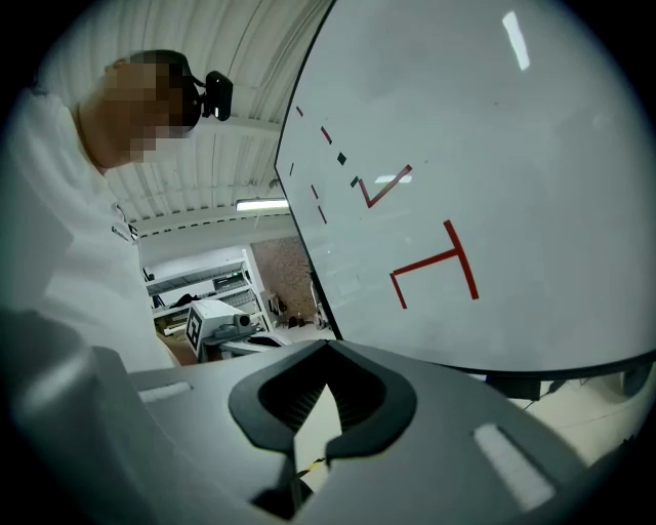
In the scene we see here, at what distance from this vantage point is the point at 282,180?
0.642 meters

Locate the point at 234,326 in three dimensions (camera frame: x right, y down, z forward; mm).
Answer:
(-147, 101, 208)

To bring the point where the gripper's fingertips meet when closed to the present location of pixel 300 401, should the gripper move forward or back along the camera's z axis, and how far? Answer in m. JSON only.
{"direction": "back", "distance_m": 0.032}

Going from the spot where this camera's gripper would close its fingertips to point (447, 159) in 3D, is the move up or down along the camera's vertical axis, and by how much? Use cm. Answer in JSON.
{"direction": "up", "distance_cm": 19.0}

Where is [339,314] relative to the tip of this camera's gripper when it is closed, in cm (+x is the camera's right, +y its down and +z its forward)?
(4.7, 14.1, 44.4)

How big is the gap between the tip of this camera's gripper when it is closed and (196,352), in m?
0.201

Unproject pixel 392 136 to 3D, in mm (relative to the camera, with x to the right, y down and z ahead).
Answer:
(105, -207, 205)

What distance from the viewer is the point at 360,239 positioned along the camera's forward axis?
35.2 centimetres

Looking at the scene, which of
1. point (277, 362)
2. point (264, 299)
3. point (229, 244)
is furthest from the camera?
point (264, 299)

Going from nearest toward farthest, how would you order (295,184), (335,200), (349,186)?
1. (349,186)
2. (335,200)
3. (295,184)

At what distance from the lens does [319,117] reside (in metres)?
0.322

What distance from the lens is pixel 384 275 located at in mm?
321

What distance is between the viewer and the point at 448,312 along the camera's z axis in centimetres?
21.6

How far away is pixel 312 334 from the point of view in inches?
117.92

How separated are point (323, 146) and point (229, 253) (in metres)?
4.079

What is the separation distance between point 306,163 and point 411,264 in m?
0.424

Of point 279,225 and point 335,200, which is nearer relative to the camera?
point 335,200

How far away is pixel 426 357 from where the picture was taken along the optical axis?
10.61 inches

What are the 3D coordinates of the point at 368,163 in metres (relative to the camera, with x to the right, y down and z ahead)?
(0.076, -0.189, 0.265)

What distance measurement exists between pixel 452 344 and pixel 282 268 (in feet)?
13.982

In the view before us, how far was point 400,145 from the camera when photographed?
20.1 centimetres

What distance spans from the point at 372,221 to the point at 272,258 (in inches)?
181.38

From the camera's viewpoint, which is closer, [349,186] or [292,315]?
[349,186]

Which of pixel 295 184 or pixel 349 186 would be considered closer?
pixel 349 186

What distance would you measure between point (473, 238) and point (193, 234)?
2996 millimetres

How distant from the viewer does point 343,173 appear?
1.077 ft

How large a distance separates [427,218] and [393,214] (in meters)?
0.066
